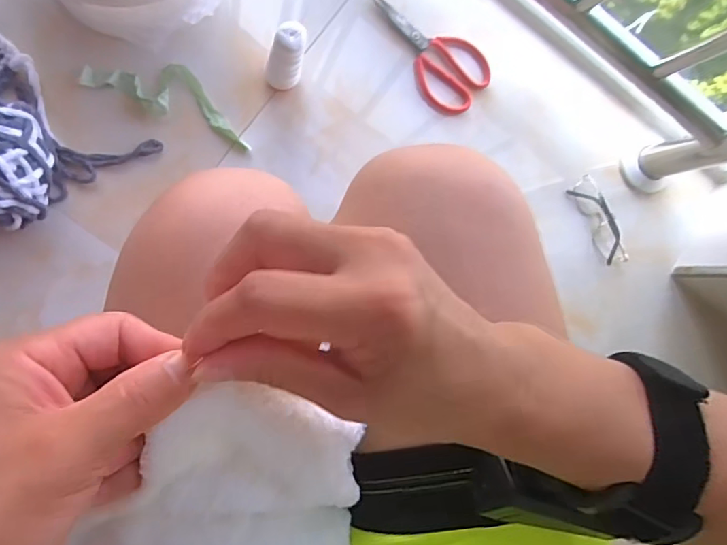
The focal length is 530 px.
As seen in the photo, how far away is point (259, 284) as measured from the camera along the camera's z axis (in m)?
0.165

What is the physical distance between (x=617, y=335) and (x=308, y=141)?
0.510 m

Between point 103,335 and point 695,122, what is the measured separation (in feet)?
2.230

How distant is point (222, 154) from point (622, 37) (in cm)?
48.3

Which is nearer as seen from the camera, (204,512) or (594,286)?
(204,512)

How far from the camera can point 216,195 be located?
0.256 m

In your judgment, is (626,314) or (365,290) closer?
(365,290)

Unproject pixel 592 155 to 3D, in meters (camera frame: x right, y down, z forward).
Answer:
(0.333, -0.173, 0.792)

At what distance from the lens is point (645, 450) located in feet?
0.675

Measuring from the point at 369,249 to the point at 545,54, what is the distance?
700 mm

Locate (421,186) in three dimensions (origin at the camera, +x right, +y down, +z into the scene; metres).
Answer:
(0.031, -0.047, 0.285)

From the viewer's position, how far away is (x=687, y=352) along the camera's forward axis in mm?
820

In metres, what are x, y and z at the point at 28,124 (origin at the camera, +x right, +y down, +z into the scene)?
(-0.363, -0.160, 0.530)

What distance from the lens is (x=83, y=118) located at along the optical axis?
0.594 m

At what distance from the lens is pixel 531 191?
2.488 ft

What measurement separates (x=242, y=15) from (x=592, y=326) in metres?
0.875

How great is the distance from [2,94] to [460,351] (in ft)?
2.100

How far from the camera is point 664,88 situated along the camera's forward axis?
2.027 ft

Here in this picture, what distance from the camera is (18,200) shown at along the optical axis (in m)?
0.526

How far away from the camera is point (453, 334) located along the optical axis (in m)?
0.183

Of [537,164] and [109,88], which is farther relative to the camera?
[537,164]

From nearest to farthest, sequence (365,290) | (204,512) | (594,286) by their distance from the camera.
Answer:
(365,290) < (204,512) < (594,286)

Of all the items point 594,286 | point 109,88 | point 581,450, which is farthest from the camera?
point 594,286
